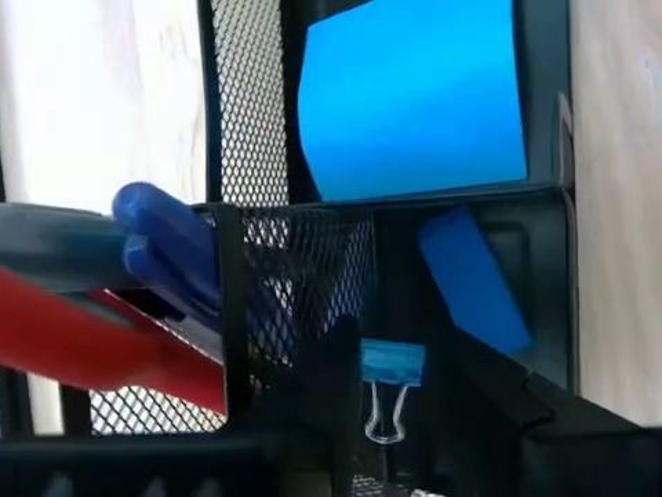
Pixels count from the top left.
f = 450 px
Report the depth value at the spot at pixel x=559, y=465. In centimeters, please.
4.9 centimeters
Report the depth value at the spot at pixel x=288, y=160. In centimeters, please.
17.8 centimeters
Report the depth value at the spot at pixel x=390, y=214. In centimeters, please.
16.6 centimeters
